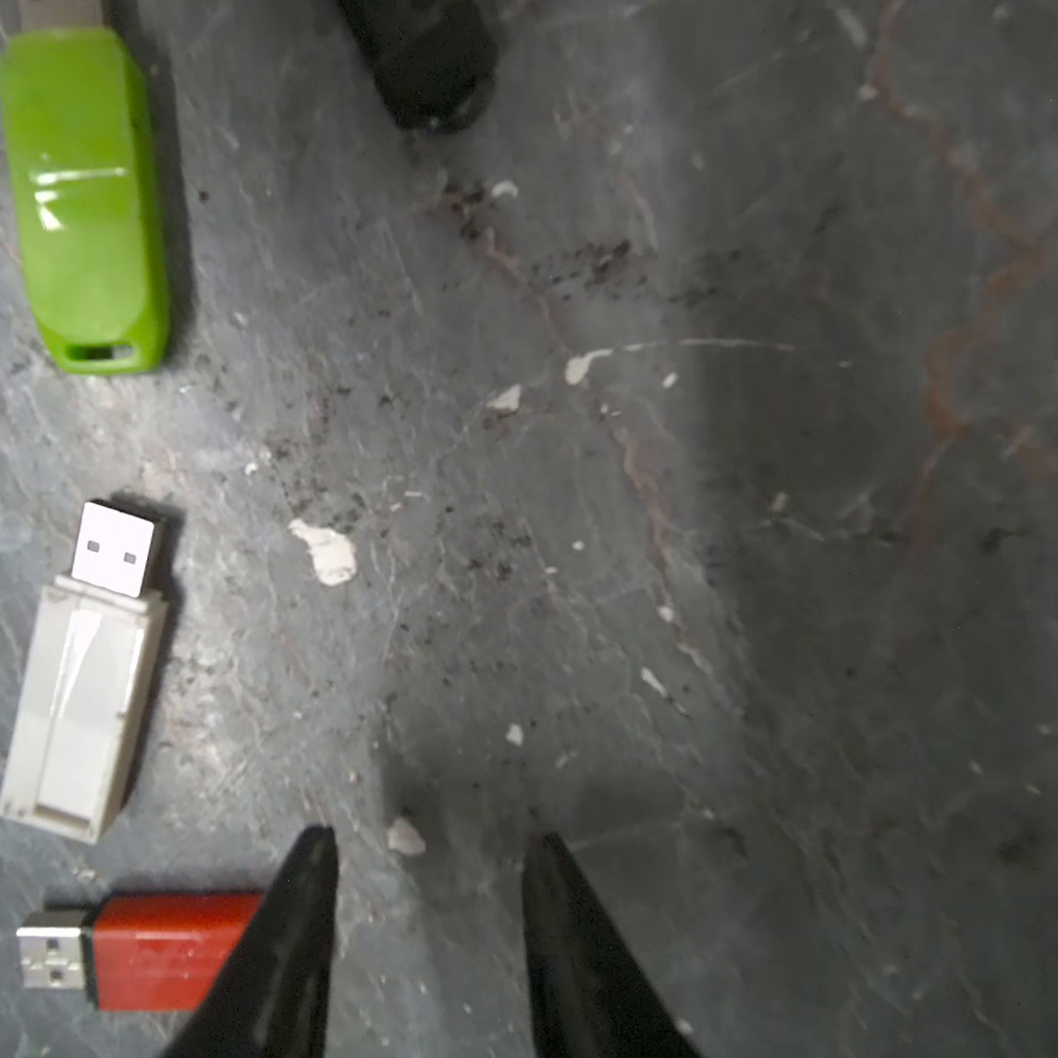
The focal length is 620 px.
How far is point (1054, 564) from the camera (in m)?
0.109
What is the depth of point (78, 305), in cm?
9.2
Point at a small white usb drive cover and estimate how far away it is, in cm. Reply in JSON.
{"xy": [96, 632], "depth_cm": 10.2}
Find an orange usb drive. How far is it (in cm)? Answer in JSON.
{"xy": [146, 952], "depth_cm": 11.1}
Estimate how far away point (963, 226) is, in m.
0.100
